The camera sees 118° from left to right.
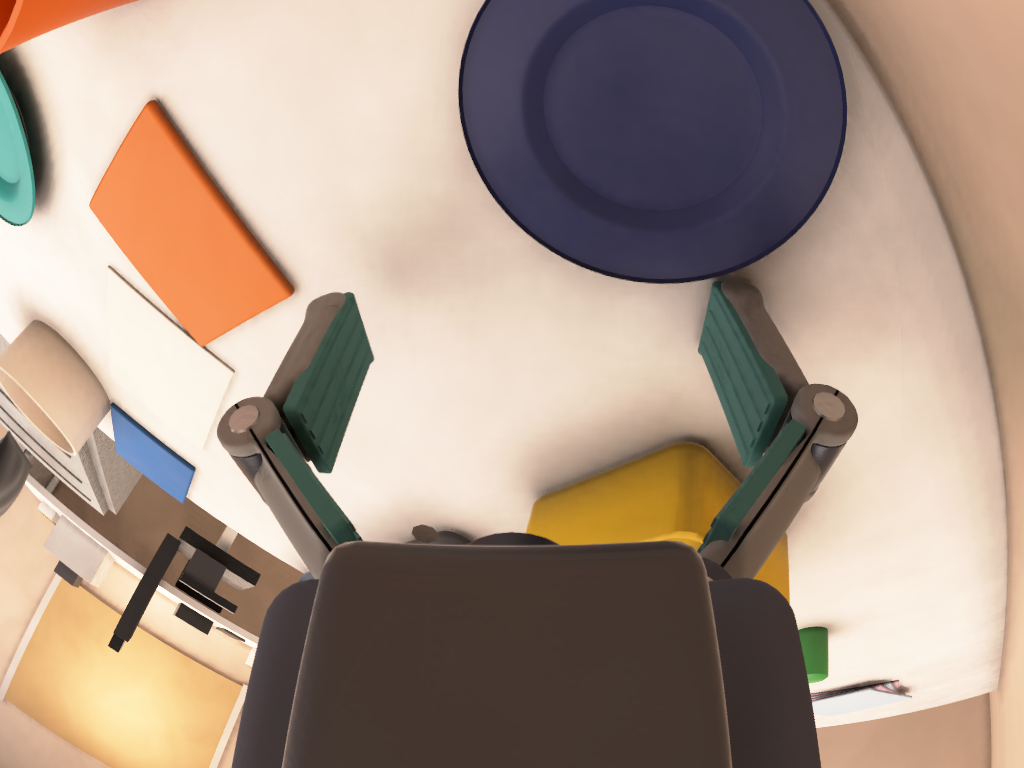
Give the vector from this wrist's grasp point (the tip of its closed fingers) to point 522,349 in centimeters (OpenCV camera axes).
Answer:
(-0.3, 0.7, 2.5)

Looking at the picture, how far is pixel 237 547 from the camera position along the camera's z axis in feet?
9.854

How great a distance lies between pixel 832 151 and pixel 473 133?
8.1cm

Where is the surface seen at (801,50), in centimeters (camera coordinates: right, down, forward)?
(5.7, -6.6, 7.1)

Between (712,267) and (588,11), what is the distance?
66 mm

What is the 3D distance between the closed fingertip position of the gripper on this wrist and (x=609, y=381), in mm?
40

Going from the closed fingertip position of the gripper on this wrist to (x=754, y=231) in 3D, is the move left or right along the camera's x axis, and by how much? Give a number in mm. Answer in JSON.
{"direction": "right", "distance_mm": 51}

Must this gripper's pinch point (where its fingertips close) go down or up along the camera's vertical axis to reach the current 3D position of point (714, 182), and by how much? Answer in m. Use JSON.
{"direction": "up", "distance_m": 0.027}

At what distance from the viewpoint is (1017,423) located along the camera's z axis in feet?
0.308

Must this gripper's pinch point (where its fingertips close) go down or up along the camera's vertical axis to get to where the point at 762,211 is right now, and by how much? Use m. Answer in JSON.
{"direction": "up", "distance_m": 0.021}

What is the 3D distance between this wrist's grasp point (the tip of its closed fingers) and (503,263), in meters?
0.018

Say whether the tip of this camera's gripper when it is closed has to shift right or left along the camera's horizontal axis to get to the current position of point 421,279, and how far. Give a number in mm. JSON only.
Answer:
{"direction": "left", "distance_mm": 34}

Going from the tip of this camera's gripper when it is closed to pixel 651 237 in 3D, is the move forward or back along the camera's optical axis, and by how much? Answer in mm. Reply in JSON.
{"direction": "back", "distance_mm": 23}

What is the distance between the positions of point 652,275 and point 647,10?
0.064 meters

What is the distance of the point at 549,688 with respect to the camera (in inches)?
1.13

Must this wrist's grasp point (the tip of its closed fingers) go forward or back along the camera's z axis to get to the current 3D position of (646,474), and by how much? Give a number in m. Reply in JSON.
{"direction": "forward", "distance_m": 0.036}

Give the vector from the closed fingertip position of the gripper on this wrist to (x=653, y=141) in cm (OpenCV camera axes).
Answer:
(2.5, -3.5, -3.7)

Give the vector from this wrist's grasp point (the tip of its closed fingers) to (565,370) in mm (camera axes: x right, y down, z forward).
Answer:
(12, 14, 27)

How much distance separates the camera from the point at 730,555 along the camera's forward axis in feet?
0.246

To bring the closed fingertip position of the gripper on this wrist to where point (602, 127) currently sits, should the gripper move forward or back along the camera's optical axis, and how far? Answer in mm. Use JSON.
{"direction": "back", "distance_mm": 36}
